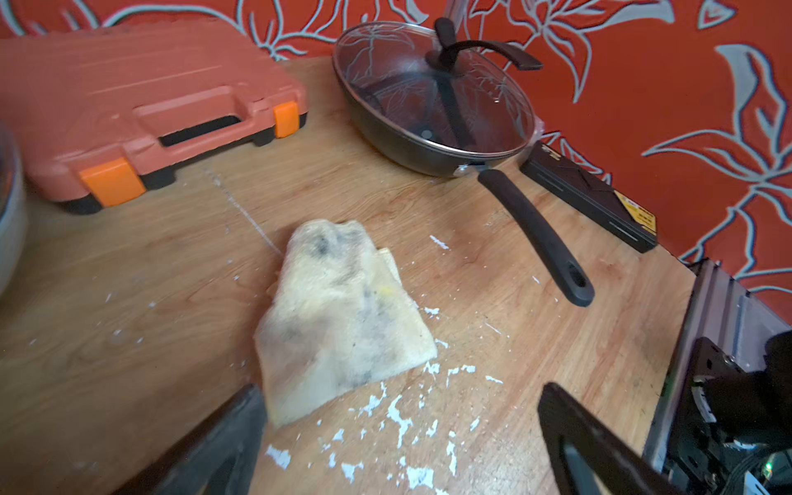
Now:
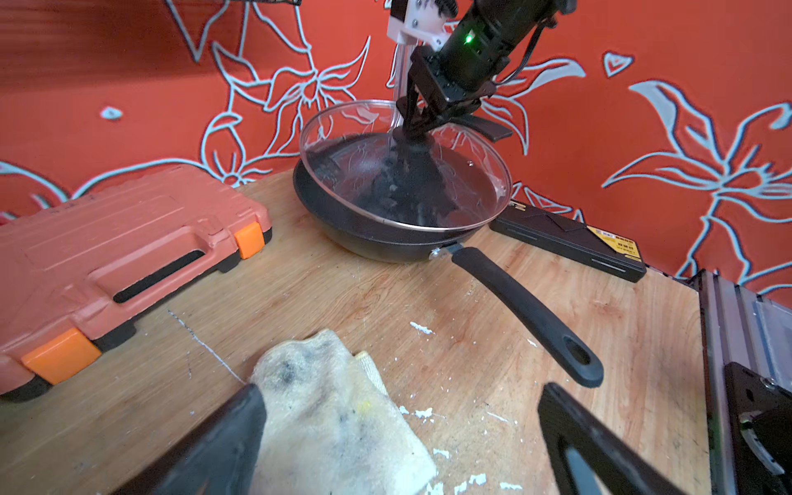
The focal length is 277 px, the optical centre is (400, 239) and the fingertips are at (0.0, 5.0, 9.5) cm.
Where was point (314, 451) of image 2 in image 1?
[343, 310]
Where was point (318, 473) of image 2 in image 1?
[345, 327]
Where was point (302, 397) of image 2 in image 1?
[334, 268]
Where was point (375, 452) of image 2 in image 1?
[390, 327]
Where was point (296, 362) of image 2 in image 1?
[330, 239]
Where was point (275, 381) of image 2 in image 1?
[312, 249]
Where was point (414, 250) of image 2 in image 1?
[443, 159]
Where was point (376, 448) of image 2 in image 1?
[391, 324]
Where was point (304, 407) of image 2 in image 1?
[336, 276]
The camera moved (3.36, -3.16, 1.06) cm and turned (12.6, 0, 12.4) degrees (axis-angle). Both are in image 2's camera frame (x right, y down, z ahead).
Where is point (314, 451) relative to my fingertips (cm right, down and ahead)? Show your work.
Match in image 1: (343, 310)
Lens distortion: small, but non-square pixels can throw off triangulation
Depth by eye: about 20.5 cm
Right of the camera: about -6.4 cm
Down from the camera: about 14.7 cm
Offset = (right, down, depth) - fingertips = (-6.4, 14.7, 20.5) - (0.0, 5.0, 9.5) = (-6.4, 9.7, 11.0) cm
If I closed now, would that point be between the fingertips? no
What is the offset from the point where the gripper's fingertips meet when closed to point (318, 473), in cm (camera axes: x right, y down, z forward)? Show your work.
Match in image 1: (345, 327)
Lens distortion: small, but non-square pixels can throw off triangulation
Depth by eye: about 19.6 cm
Right of the camera: about -5.8 cm
Down from the camera: about 15.6 cm
Offset = (right, down, depth) - fingertips = (-5.8, 15.6, 19.6) - (0.0, 5.0, 9.5) = (-5.8, 10.6, 10.1) cm
If I closed now, would that point be between the fingertips? no
